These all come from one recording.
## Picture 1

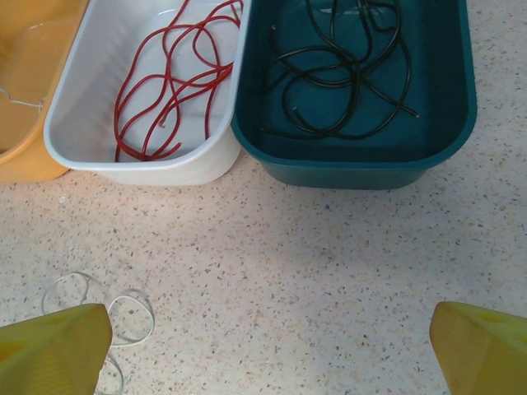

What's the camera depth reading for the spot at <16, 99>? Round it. approx. 37 cm
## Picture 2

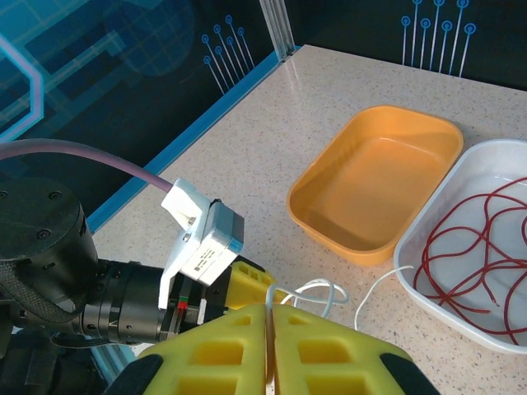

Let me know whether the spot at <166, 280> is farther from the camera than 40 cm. no
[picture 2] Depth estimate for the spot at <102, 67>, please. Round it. approx. 57 cm
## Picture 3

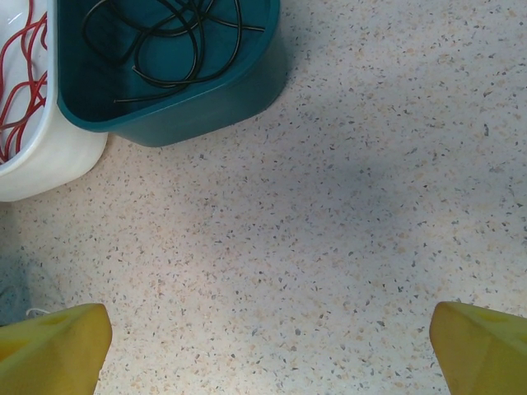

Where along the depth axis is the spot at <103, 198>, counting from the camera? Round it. approx. 27 cm
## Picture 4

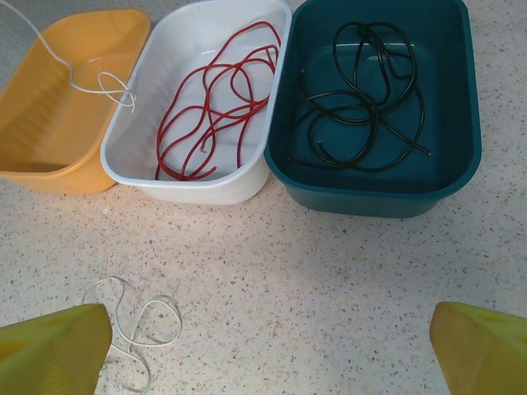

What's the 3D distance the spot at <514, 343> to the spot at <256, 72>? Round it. approx. 38 cm
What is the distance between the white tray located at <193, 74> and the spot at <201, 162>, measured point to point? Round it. approx. 14 cm
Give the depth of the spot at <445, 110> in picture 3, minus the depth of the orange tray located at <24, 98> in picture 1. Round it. -16 cm
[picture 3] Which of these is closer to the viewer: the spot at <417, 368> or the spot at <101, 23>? the spot at <417, 368>
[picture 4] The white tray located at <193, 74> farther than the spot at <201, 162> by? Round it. approx. 6 cm
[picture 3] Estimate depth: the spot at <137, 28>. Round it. approx. 29 cm
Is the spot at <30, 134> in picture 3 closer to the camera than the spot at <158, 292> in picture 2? no
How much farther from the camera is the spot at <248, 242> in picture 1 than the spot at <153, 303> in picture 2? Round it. 4 cm
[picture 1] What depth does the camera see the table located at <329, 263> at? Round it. approx. 25 cm
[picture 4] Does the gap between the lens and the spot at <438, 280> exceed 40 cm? no
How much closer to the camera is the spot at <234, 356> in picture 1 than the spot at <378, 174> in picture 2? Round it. 27 cm
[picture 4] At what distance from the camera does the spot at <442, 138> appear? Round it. approx. 30 cm
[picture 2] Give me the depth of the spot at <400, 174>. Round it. approx. 49 cm
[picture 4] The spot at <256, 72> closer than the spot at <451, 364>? no
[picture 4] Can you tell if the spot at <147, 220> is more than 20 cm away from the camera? yes
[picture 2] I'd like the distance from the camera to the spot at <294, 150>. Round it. approx. 59 cm
